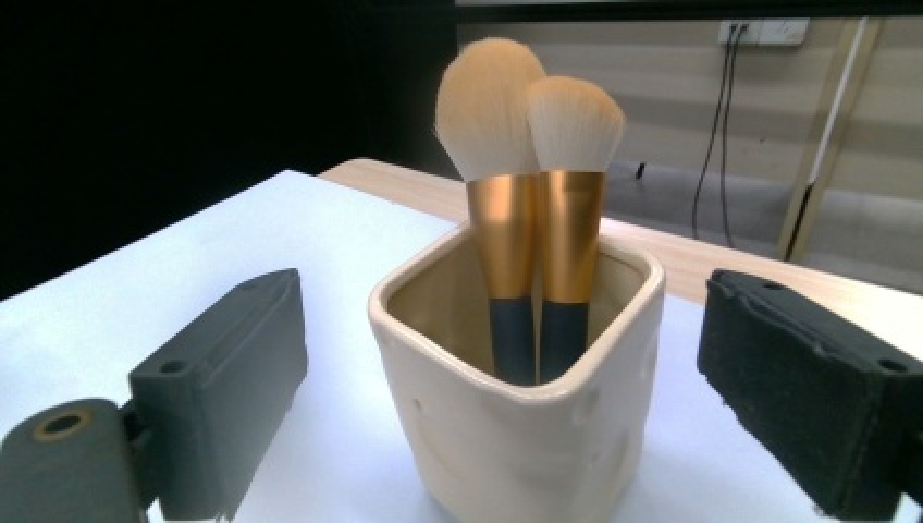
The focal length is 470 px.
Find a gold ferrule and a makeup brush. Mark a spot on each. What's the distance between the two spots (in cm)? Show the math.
Gold ferrule: at (569, 188), depth: about 16.1 cm
Makeup brush: at (482, 123), depth: about 16.8 cm
Difference across the image: about 3.8 cm
Depth difference = 16.8 - 16.1 = 0.7 cm
Total distance = sqrt(difference across the image^2 + depth difference^2) = sqrt(3.8^2 + 0.7^2) = 3.9 cm
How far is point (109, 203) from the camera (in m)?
1.020
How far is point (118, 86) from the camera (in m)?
0.977
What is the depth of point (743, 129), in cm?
120.9
